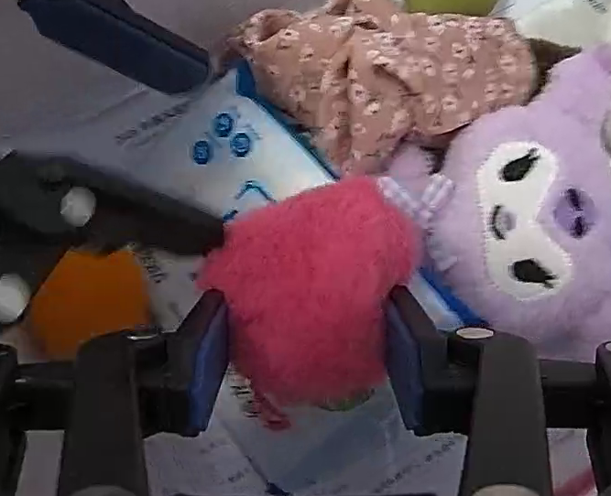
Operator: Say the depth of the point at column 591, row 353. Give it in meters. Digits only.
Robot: 0.195
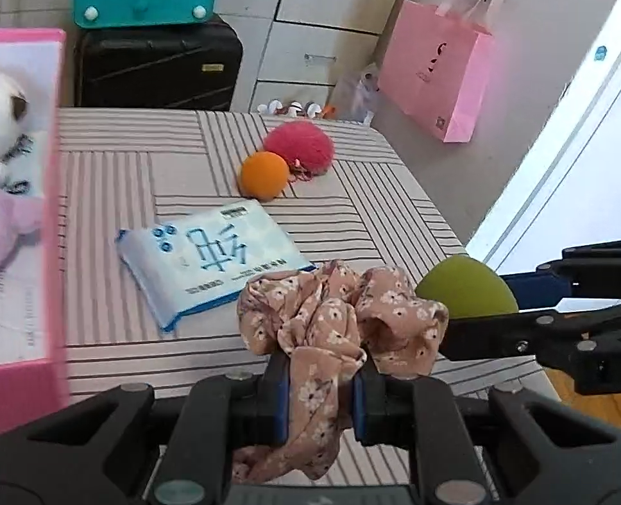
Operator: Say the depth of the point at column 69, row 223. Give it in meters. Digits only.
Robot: 0.327
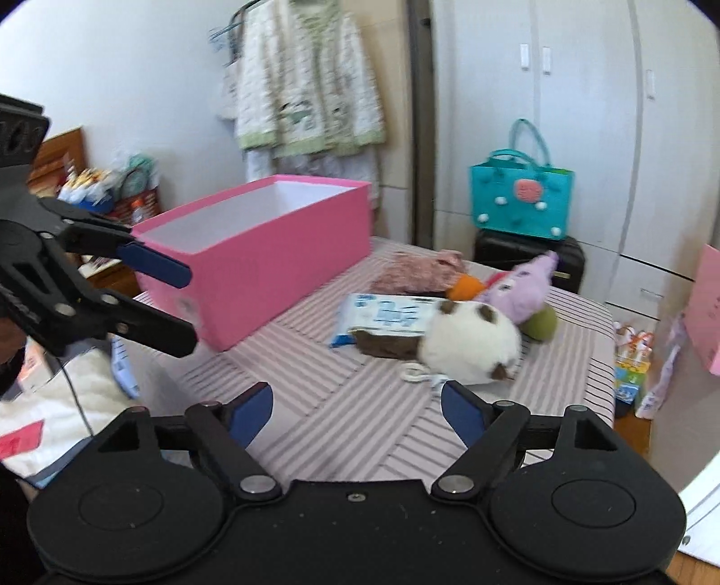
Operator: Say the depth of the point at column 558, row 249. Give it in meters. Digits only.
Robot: 0.840
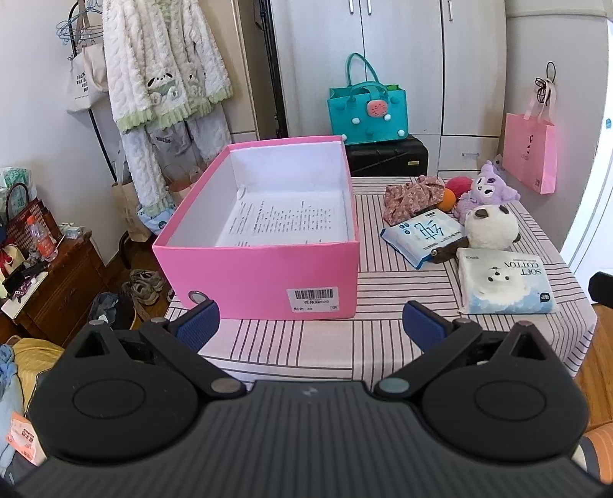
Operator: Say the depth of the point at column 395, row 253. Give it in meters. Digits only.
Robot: 0.387
